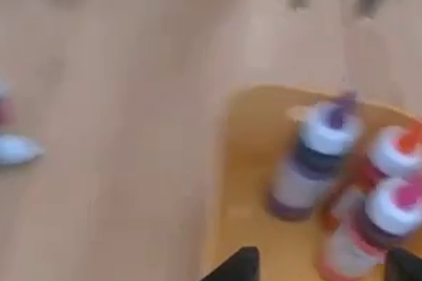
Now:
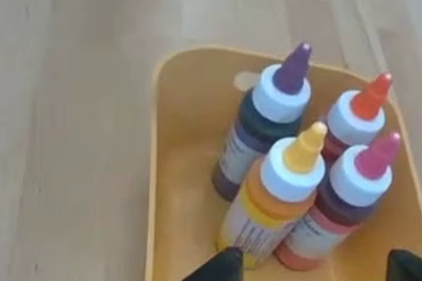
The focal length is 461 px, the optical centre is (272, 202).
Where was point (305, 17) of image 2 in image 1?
[362, 50]
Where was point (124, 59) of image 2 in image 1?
[196, 87]
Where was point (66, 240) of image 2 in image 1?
[139, 244]
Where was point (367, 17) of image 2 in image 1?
out of view
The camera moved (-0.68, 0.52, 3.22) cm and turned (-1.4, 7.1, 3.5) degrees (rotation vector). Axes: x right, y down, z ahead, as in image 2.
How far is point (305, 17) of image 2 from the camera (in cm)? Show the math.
Same point in image 1: (362, 50)
Lens distortion: small
Without the rotation = (362, 50) rotated by (1.4, -7.1, -3.5) degrees = (295, 36)
Parallax in y = 36 - 17 = 19 px
Pixels from centre = 36 - 202 = -166 px
Depth = (focal length · move down - pixels from centre · move ahead) / parallax = (461 · 0.52 - (-166) · 3.22) / 19 = (239.72 - (-534.52)) / 19 = 774.24 / 19 = 40.7 cm
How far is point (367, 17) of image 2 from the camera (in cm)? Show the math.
Same point in image 1: out of view, so can't triangulate
Depth ≈ 44.1 cm
